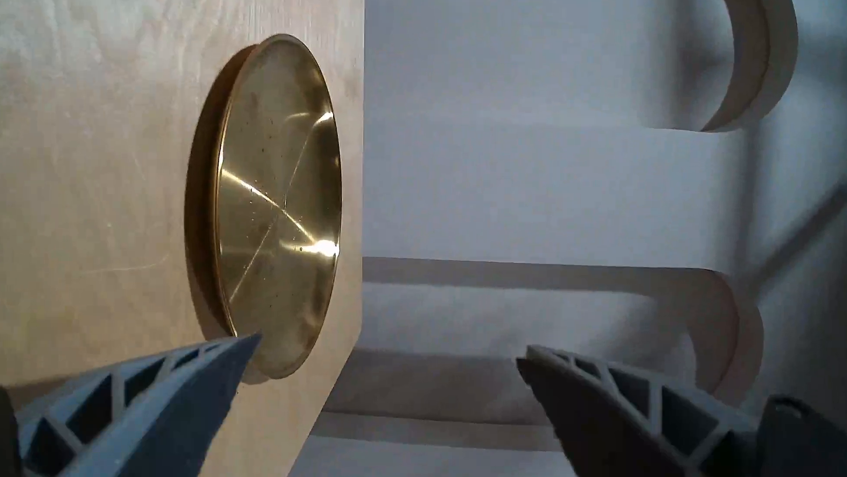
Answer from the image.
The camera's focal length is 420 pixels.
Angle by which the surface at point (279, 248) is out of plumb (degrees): 89
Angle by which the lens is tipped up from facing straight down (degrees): 87
